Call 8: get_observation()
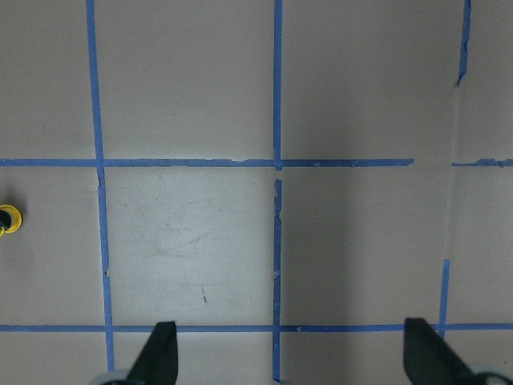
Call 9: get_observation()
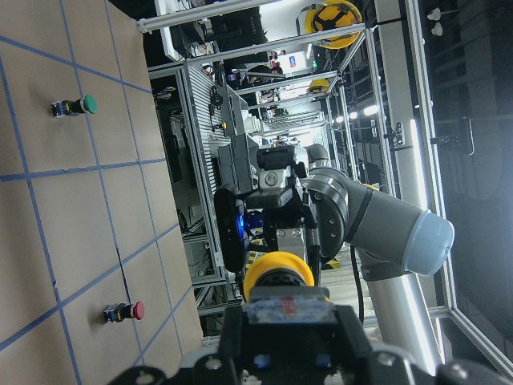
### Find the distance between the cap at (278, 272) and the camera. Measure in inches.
7.3

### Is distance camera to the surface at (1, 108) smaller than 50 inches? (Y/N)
Y

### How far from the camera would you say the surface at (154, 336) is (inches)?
40.6

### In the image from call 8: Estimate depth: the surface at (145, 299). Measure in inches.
20.8

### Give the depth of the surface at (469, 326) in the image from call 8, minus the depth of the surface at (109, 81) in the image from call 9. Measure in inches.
-18.5

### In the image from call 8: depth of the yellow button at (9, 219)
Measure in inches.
19.3

